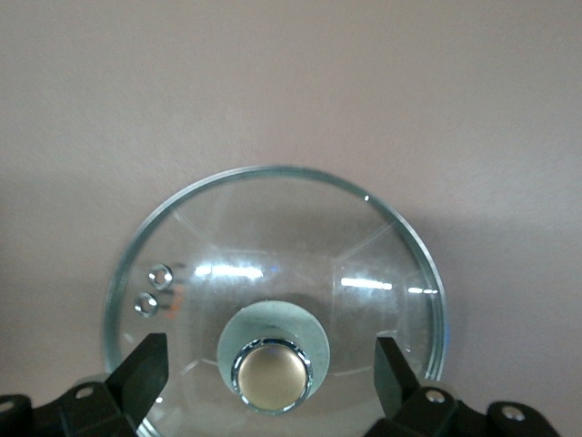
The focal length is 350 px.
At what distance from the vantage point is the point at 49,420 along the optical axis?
9.9cm

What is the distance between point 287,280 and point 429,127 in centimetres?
14.6

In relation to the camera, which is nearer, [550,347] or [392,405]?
[392,405]

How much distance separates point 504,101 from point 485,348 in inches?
7.03

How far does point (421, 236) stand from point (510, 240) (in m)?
0.066

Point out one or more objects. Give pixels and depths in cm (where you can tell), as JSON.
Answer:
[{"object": "copper-coloured knob", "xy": [271, 374], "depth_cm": 19.4}, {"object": "clear round lid", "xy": [273, 301]}]

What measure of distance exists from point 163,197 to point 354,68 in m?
0.158

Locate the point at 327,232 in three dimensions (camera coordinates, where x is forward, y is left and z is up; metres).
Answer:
(0.247, -0.024, -0.007)

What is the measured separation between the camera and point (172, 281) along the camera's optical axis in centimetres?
24.6

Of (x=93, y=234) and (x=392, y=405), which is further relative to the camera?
(x=93, y=234)

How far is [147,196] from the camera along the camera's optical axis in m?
0.242

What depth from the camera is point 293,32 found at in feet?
0.779

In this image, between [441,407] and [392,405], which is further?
[392,405]

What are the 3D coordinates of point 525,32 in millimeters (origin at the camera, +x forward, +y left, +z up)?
(243, -161, 132)

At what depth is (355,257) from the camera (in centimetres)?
24.9

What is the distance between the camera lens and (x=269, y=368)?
0.194 metres

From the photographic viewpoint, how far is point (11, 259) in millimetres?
241

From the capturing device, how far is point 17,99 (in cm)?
23.4
